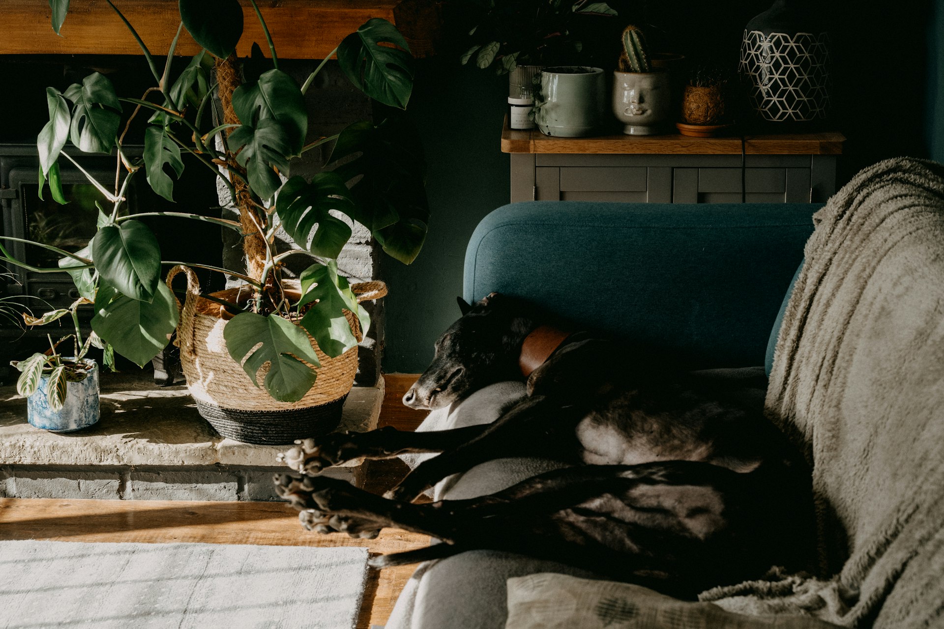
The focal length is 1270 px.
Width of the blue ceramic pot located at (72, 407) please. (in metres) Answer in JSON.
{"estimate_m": 0.14}
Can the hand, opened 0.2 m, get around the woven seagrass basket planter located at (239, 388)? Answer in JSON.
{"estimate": false}
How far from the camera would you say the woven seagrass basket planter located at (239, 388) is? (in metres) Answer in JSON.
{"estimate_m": 2.66}
